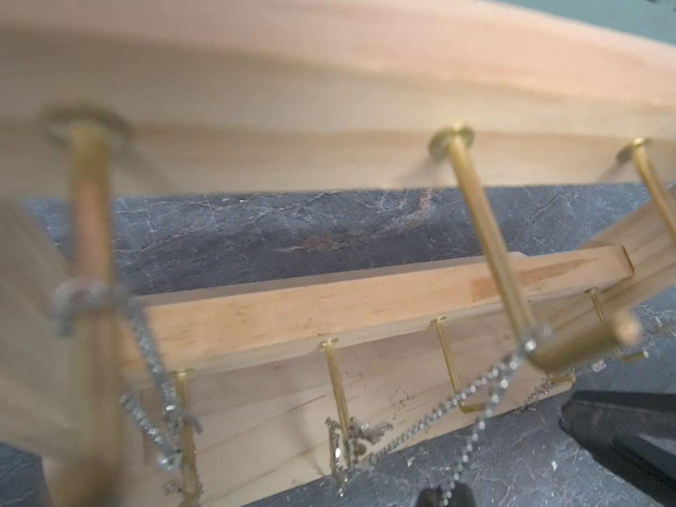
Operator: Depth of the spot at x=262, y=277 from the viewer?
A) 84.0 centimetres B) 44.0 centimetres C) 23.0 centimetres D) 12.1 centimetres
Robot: C
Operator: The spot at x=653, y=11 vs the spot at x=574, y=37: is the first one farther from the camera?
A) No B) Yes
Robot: B
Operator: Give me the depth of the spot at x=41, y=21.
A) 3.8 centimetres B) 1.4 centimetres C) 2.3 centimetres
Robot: A
